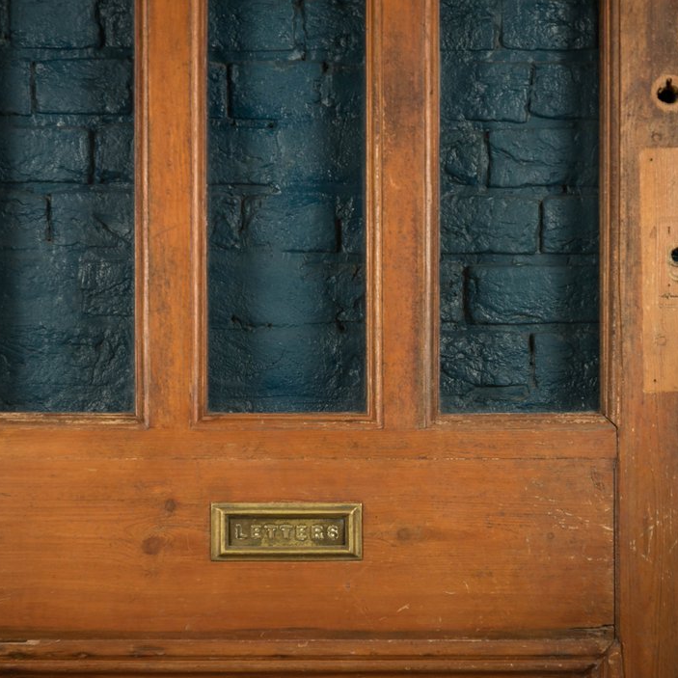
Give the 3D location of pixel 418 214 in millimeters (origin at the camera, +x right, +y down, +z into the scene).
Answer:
(89, -141, 1082)

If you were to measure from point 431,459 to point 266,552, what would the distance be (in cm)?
22

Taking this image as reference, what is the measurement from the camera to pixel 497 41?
1200 millimetres

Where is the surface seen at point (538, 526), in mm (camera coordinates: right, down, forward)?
(227, 214, 1079)

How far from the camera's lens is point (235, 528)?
3.49 ft

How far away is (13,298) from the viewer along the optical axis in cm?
110

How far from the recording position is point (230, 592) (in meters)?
1.06

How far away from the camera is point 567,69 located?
1160 millimetres

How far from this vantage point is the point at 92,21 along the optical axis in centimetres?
115

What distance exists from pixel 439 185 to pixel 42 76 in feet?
1.65

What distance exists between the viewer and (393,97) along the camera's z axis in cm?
108

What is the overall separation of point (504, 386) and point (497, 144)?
29 centimetres

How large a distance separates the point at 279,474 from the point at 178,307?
0.22m

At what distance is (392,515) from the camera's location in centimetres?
107

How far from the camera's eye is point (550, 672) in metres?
1.07

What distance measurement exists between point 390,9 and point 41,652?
827mm

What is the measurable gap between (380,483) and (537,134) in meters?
0.46

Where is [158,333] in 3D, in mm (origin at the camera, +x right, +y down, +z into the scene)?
(-205, -7, 1064)
